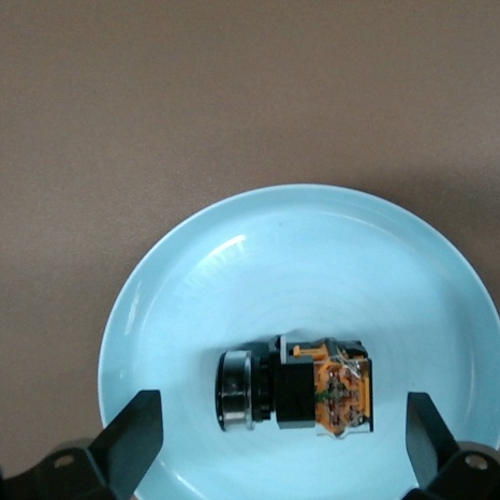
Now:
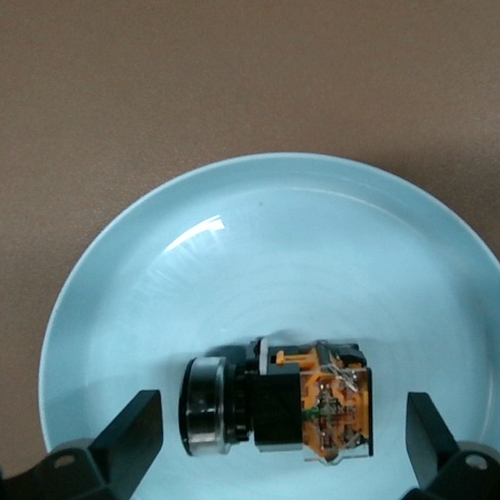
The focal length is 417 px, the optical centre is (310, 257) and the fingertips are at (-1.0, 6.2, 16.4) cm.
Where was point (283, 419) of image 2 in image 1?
[300, 400]
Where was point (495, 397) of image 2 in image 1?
[476, 387]
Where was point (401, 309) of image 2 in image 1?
[397, 312]
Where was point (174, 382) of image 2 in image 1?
[208, 371]
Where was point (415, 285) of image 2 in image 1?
[408, 292]
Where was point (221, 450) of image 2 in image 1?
[249, 426]
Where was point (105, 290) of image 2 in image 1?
[151, 295]
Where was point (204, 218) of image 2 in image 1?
[232, 236]
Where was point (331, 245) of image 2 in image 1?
[338, 258]
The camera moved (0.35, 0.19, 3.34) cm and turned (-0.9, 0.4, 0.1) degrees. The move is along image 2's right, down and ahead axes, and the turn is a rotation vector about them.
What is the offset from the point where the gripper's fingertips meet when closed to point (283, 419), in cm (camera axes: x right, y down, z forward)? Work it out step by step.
Match in image 1: (300, 400)
Lens distortion: small
Corrected for the turn = (300, 400) rotated by (0.9, -0.4, -0.1) degrees = (297, 393)
Shift in y = 393 − 419 = -26 px
Pixels from centre = 393 − 257 = 136 px
Depth = (focal length × move down − pixels from centre × move ahead) / shift = (417 × 0.19 − 136 × 3.34) / (-26) = (79.23 − 454.24) / (-26) = -375.01 / (-26) = 14.4 cm
Right of the camera = (x − centre x) × depth / focal length = (283 − 310) × 14.4 / 417 = -0.9 cm
Down from the camera = (y − centre y) × depth / focal length = (419 − 257) × 14.4 / 417 = 5.6 cm
Offset = (right, down, depth) − fingertips = (-0.9, 5.6, 14.4) − (-1.0, 6.2, 16.4) = (0.1, -0.6, -2.0) cm
If I closed now, would that point be between the fingertips? yes
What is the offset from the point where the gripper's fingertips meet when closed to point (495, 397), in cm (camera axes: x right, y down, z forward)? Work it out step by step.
Match in image 1: (476, 387)
Lens distortion: small
Corrected for the turn = (476, 387) rotated by (0.9, -0.4, -0.1) degrees = (472, 379)
Shift in x = 472 − 495 = -23 px
Pixels from centre = 472 − 310 = 162 px
Depth = (focal length × move right − pixels from centre × move ahead) / shift = (417 × 0.35 − 162 × 3.34) / (-23) = (145.95 − 541.08) / (-23) = -395.13 / (-23) = 17.2 cm
Right of the camera = (x − centre x) × depth / focal length = (495 − 310) × 17.2 / 417 = 7.6 cm
Down from the camera = (y − centre y) × depth / focal length = (397 − 257) × 17.2 / 417 = 5.8 cm
Offset = (right, down, depth) − fingertips = (7.6, 5.8, 17.2) − (-1.0, 6.2, 16.4) = (8.6, -0.4, 0.8) cm
If I closed now, would that point be between the fingertips? no
